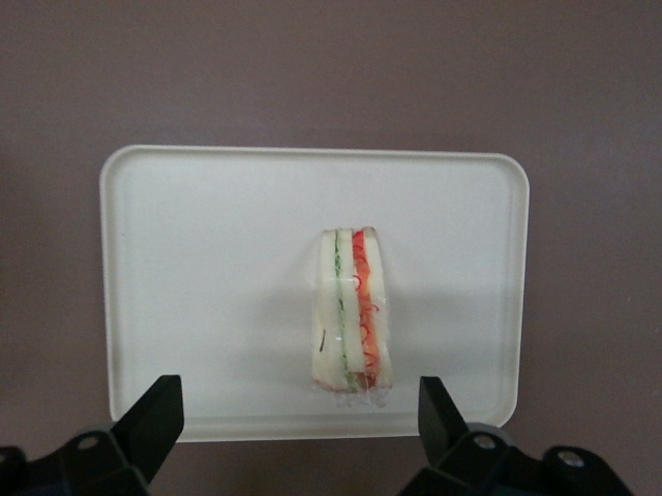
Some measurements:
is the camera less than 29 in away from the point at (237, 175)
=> Yep.
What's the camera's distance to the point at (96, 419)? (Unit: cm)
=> 36.7 cm.
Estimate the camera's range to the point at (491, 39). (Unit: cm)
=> 36.0 cm.
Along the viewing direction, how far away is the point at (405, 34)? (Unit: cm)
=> 35.5 cm.
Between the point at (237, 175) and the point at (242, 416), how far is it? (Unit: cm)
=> 22.3 cm.
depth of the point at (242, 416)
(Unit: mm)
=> 374 mm.
